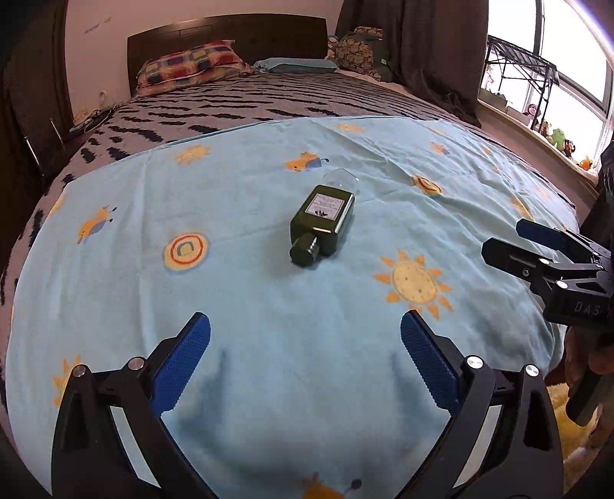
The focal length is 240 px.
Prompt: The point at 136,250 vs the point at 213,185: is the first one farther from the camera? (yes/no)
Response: no

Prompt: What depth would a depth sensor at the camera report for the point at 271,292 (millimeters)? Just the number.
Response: 160

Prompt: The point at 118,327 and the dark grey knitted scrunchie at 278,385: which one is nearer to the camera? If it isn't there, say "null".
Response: null

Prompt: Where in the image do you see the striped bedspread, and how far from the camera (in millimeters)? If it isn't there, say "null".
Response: 269,100, 563 mm

